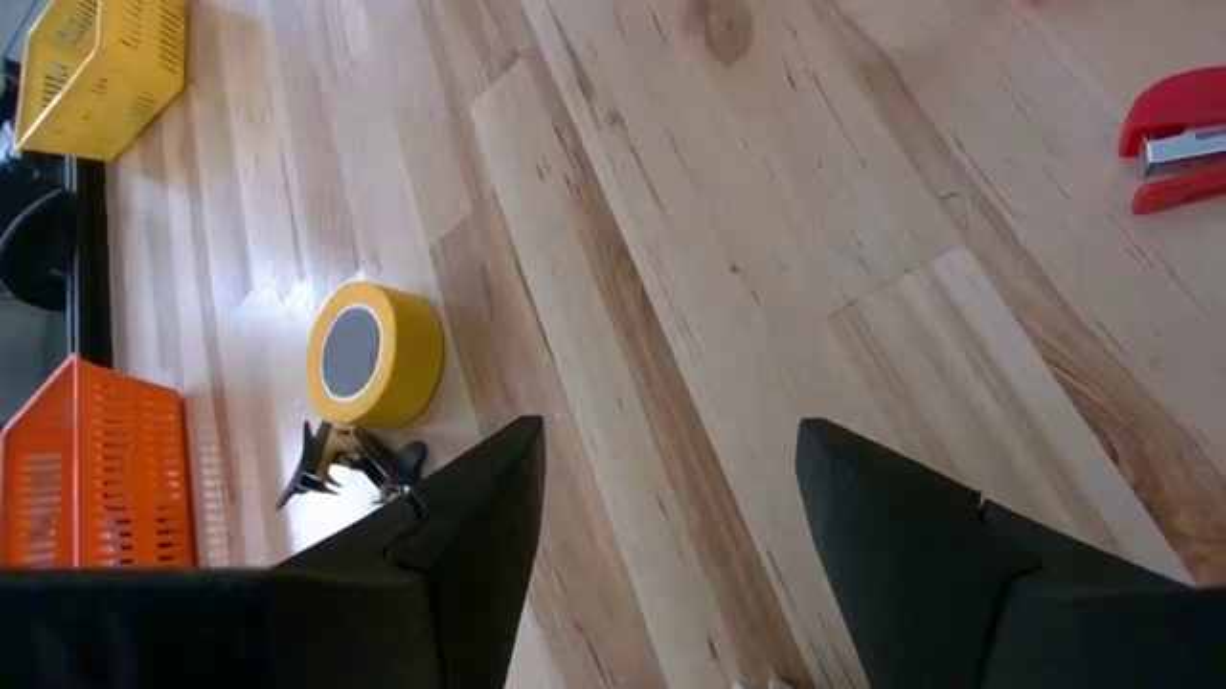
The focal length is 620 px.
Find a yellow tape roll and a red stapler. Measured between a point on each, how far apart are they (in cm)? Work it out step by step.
Yellow tape roll: pixel (376, 333), depth ≈ 25.4 cm
Red stapler: pixel (1173, 134), depth ≈ 13.4 cm
Difference across the image ≈ 22.3 cm
Depth difference = 25.4 − 13.4 = 12.0 cm
Distance = √(difference across the image² + depth difference²) = √(22.3² + 12.0²) = 25.3 cm
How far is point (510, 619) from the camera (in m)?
0.09
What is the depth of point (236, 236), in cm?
38.1
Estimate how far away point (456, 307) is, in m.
0.27
